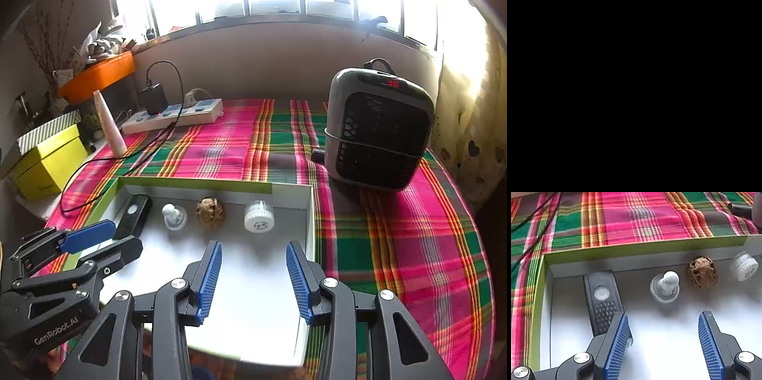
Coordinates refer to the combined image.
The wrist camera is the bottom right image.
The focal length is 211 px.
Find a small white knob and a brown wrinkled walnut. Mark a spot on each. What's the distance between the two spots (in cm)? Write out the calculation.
Small white knob: at (665, 287), depth ≈ 17.2 cm
Brown wrinkled walnut: at (701, 271), depth ≈ 18.2 cm
Difference in the image plane ≈ 3.5 cm
Depth difference = 18.2 - 17.2 = 1.0 cm
Total distance = √(difference in the image plane² + depth difference²) = √(3.5² + 1.0²) = 3.6 cm
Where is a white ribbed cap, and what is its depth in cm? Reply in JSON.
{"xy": [743, 266], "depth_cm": 19.3}
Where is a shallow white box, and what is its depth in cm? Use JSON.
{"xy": [649, 250], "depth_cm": 19.1}
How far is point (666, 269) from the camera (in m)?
0.208
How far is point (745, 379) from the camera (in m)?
0.068
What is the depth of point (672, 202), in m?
0.304
